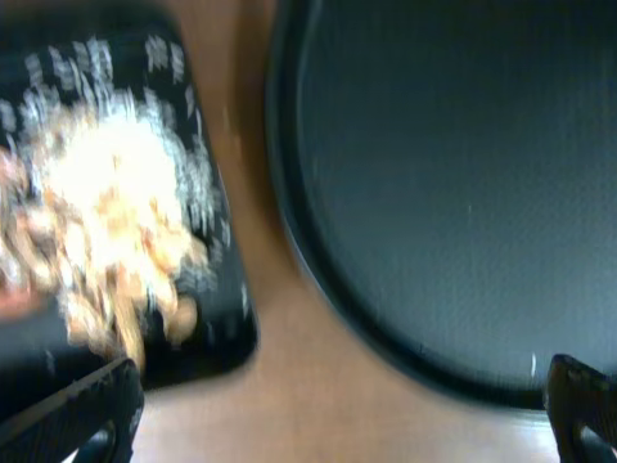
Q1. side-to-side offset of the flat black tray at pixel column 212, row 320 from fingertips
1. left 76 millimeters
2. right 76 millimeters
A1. 1. left 76 millimeters

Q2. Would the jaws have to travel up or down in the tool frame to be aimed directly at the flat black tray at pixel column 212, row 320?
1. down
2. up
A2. 1. down

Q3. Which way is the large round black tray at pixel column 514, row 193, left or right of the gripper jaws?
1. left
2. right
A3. 2. right

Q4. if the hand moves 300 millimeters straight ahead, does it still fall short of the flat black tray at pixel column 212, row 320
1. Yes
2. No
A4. 2. No

